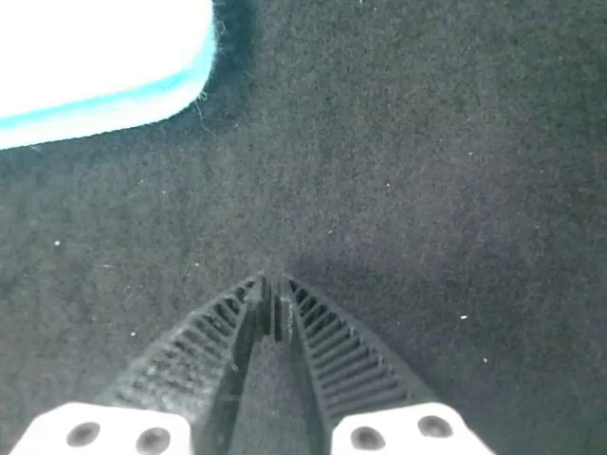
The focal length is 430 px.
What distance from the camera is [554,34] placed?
0.152 meters

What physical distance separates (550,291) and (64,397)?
173mm

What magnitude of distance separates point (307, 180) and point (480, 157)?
0.199ft

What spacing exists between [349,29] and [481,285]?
102 mm

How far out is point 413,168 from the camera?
0.150 meters

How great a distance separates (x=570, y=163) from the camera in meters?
0.148

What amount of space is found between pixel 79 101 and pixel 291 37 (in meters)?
0.078

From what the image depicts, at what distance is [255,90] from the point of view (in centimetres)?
15.6

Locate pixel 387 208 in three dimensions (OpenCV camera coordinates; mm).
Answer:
(27, -7, 150)

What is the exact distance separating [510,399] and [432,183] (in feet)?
0.253

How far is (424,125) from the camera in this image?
15.1cm

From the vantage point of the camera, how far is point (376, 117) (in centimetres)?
15.3

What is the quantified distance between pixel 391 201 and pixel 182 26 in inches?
3.70

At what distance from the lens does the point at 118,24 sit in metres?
0.149

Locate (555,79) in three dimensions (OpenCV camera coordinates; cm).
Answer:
(8.6, -5.2, 15.0)

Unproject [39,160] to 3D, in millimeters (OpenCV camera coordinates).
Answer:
(-100, -25, 158)

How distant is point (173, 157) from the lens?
0.156 metres

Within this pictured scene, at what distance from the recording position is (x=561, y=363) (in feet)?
0.470
